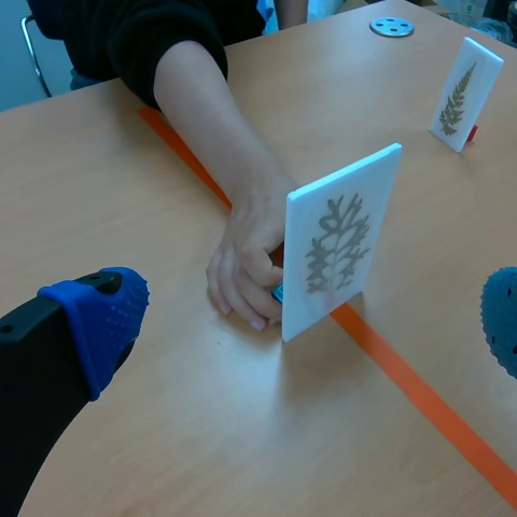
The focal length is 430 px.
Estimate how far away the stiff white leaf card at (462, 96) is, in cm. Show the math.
Actual size ≈ 11.5 cm
Edge pixels: (441, 140), (485, 48)
Size in pixels = √((485 − 441)² + (140 − 48)²) = 102 px
Depth = focal length × actual size ÷ size in pixels = 430 × 11.5 ÷ 102 = 48.5 cm
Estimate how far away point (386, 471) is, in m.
0.289
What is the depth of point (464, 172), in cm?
49.8
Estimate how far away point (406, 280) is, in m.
0.394
